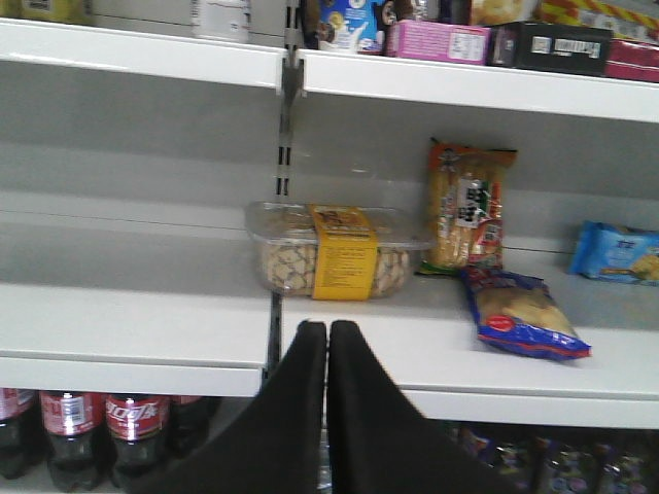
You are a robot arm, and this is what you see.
depth of pixel column 422, row 184 79.3 cm
How far does pixel column 567, row 242 lie from the point of view of this shot? 84.6 cm
distance from camera to pixel column 122, row 22? 66.9 cm
